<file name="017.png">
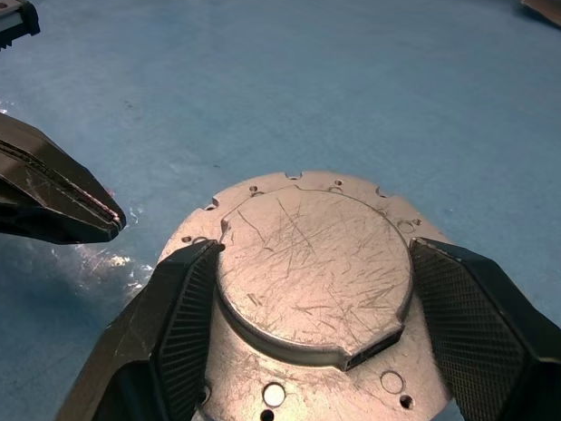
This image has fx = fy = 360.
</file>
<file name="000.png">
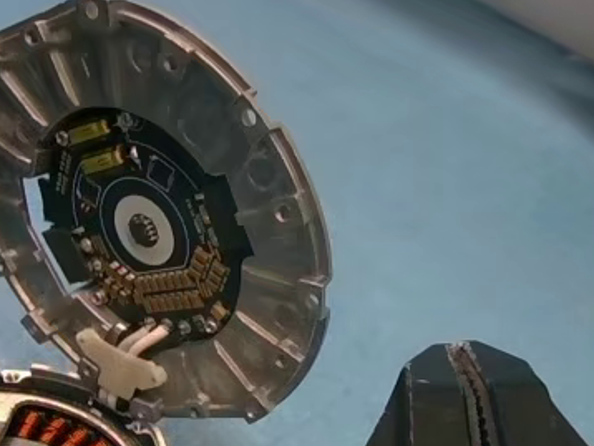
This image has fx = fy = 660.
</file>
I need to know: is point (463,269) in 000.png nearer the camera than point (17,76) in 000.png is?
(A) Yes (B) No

(B)

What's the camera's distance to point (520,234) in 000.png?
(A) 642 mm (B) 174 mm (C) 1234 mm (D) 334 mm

(D)

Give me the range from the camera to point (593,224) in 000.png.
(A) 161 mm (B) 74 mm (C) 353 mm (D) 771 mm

(C)

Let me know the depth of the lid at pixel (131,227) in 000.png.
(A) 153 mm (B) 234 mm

(A)

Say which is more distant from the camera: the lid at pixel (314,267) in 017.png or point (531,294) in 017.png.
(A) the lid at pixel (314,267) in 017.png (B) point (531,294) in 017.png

(B)

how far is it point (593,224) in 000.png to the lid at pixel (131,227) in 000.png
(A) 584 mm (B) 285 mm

(B)

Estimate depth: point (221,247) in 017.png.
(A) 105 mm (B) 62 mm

(A)

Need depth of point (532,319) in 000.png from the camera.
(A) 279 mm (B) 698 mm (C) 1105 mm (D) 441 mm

(A)

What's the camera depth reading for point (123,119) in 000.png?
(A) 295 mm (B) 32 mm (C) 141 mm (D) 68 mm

(C)

